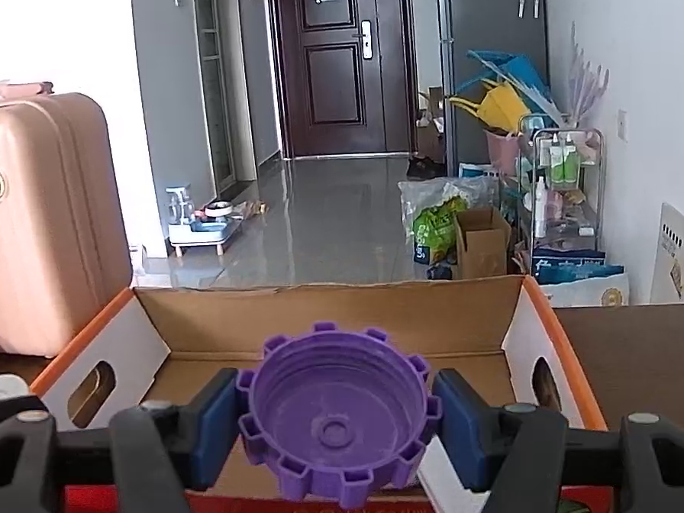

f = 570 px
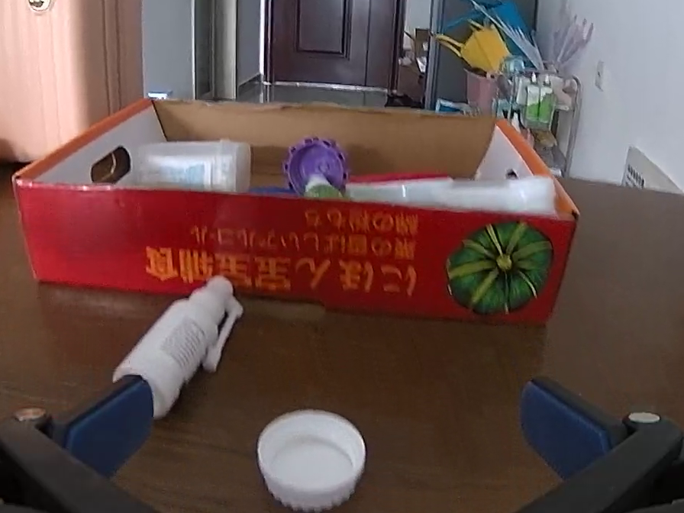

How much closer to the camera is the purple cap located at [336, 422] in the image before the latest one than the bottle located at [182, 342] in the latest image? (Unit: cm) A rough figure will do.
11 centimetres.
